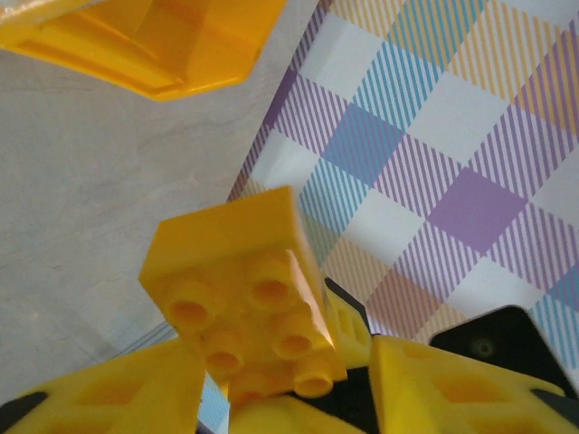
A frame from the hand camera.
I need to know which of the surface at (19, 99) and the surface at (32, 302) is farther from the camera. the surface at (32, 302)
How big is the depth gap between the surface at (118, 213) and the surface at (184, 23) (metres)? 0.115 meters
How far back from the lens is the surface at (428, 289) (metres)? 0.514 meters
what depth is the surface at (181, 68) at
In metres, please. 0.213 meters
